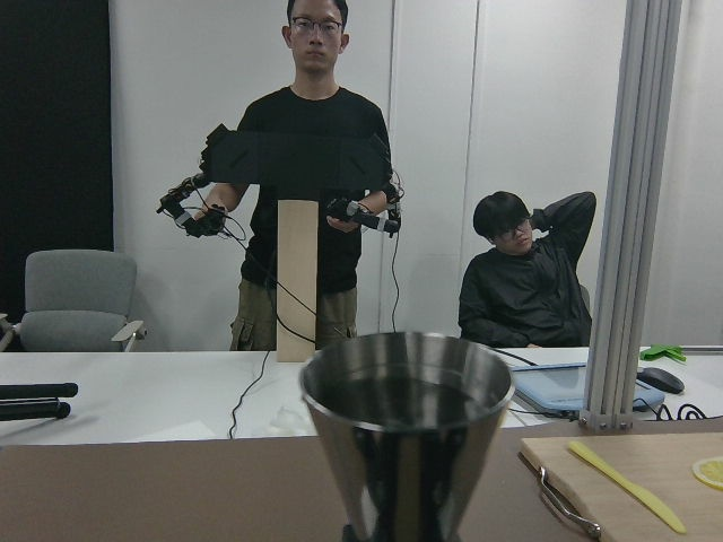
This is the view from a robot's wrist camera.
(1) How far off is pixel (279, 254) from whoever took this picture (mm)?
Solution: 1251
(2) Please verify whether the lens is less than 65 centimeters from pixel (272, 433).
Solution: No.
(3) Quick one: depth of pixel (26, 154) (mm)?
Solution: 2192
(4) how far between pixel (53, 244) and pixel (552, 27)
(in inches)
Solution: 101
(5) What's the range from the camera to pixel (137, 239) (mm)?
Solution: 2426
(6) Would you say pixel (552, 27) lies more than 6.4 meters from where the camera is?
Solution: No.
